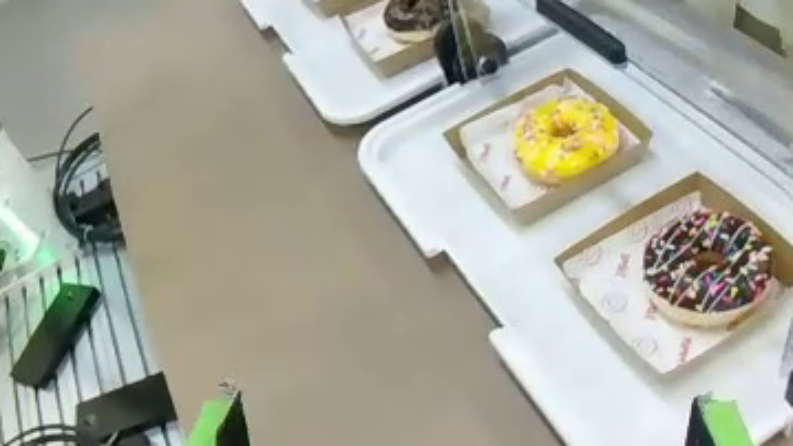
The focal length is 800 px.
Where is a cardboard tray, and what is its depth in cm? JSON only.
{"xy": [555, 195], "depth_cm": 65.9}
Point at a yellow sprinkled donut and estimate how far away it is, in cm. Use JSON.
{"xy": [566, 135], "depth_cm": 70.6}
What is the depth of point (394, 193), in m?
0.705
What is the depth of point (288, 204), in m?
0.770
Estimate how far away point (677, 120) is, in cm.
70.3
